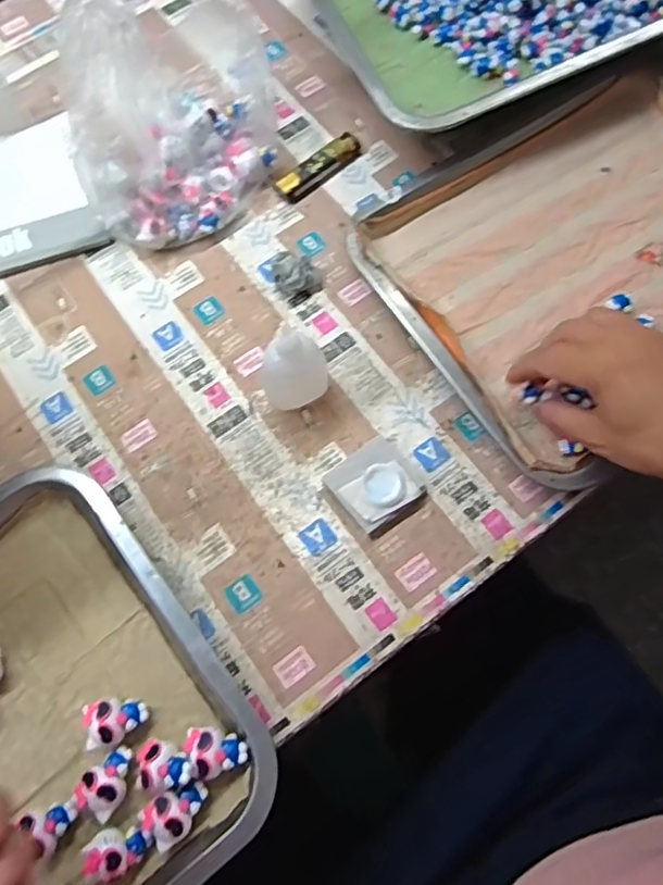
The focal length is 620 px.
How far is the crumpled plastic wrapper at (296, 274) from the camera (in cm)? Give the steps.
Opposite edges: (271, 274), (320, 274)
Physical size: about 3.7 cm
Size in pixels = 320 - 271 = 49 px
Distance from the camera = focal length * physical size / size in pixels = 620 * 3.7 / 49 = 46.8 cm
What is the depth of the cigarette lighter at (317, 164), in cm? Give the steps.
Opposite edges: (281, 196), (357, 140)
Physical size: about 7.6 cm
Size in pixels = sqrt((357 - 281)^2 + (196 - 140)^2) = 94 px
Distance from the camera = focal length * physical size / size in pixels = 620 * 7.6 / 94 = 50.1 cm
